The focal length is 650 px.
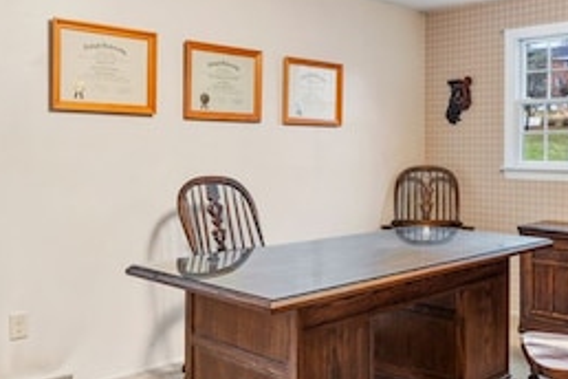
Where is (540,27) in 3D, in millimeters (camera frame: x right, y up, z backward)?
(1856, 1171, -4407)

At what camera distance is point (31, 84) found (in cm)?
336

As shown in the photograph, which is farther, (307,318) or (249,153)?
(249,153)

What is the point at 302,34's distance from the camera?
174 inches

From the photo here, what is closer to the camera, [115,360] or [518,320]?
[115,360]

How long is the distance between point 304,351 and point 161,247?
5.94 feet

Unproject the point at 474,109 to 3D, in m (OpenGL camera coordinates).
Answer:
(1.51, 0.63, -4.92)

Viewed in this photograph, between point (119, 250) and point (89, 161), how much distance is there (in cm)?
50

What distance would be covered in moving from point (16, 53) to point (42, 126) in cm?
36

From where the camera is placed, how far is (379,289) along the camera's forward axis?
7.80 feet

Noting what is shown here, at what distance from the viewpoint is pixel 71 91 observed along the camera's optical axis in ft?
11.4

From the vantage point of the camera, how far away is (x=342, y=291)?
2110 mm

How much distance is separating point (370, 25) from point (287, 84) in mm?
971

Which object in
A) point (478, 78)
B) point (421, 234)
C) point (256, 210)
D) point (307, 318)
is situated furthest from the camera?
point (478, 78)

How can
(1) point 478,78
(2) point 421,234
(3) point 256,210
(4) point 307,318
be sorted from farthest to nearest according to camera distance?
(1) point 478,78 > (3) point 256,210 > (2) point 421,234 > (4) point 307,318

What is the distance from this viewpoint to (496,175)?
478 cm

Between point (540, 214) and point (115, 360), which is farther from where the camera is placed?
point (540, 214)

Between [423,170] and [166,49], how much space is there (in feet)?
7.48

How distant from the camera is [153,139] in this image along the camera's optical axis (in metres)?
3.78

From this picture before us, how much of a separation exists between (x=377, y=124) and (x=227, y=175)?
1409 mm

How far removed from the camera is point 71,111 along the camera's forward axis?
3484mm

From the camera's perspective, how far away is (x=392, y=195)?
512 centimetres

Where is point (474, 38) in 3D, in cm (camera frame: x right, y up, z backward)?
(151, 119, -489)
